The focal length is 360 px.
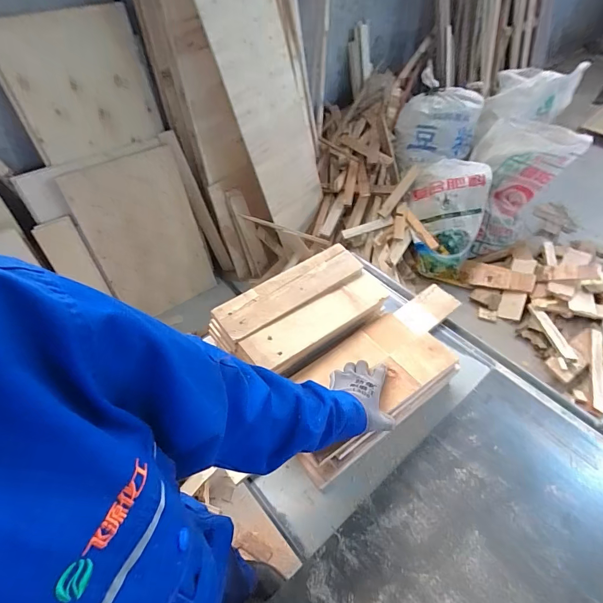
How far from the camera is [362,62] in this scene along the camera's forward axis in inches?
89.52

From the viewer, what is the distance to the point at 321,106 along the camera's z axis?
6.789ft

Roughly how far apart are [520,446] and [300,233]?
1389mm

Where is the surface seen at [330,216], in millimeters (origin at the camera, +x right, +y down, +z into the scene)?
(161, -476, 2093)

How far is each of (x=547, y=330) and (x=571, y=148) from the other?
36.15 inches

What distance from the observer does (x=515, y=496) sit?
647mm

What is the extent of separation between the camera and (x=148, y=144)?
1.612 meters

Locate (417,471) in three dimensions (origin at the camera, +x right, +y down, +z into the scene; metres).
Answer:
(0.219, 0.322, 0.675)

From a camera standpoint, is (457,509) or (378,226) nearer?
(457,509)

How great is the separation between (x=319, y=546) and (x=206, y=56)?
1677 millimetres

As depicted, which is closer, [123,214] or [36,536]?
[36,536]

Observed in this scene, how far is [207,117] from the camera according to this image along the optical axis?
5.304 feet

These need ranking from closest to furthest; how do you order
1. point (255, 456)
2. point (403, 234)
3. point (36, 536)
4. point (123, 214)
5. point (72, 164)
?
1. point (36, 536)
2. point (255, 456)
3. point (72, 164)
4. point (123, 214)
5. point (403, 234)

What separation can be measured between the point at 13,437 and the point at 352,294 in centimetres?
69.8

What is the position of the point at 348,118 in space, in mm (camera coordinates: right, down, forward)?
(281, -1101, 2259)

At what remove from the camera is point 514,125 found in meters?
2.064

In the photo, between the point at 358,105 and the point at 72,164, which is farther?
the point at 358,105

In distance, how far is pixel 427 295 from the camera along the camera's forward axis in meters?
0.956

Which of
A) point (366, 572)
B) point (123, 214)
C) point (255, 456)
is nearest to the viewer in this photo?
point (255, 456)

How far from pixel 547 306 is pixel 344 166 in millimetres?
1296

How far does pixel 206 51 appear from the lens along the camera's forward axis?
4.775ft

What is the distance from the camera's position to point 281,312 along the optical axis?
2.458 ft

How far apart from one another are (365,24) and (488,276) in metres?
1.560
